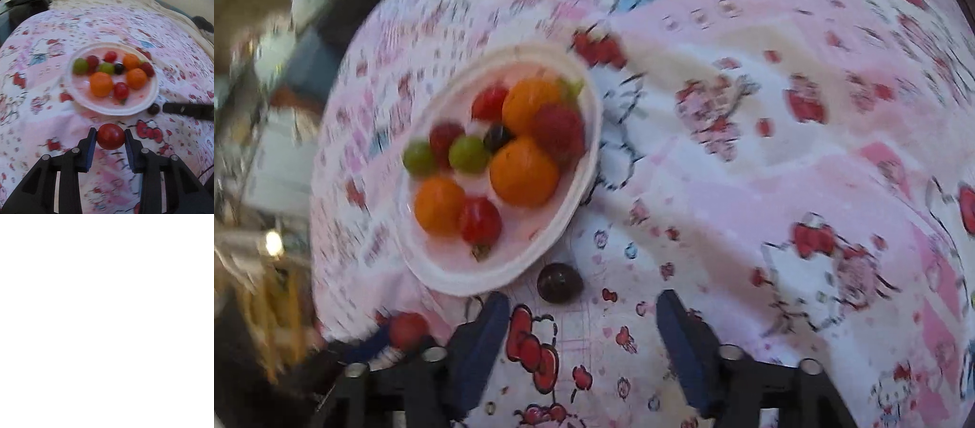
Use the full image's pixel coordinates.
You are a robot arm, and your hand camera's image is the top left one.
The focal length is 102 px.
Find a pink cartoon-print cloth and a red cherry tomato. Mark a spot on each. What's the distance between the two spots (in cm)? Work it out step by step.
Pink cartoon-print cloth: at (43, 115), depth: about 14.0 cm
Red cherry tomato: at (110, 136), depth: about 10.3 cm
Offset across the image: about 11.0 cm
Depth offset = 14.0 - 10.3 = 3.7 cm
Total distance = sqrt(offset across the image^2 + depth offset^2) = sqrt(11.0^2 + 3.7^2) = 11.6 cm
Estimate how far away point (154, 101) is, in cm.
19.4
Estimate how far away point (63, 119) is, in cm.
14.3
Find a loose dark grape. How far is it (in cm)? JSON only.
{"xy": [153, 108], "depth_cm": 18.0}
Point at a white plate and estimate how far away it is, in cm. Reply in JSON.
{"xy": [153, 97], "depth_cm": 17.7}
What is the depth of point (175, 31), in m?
0.425
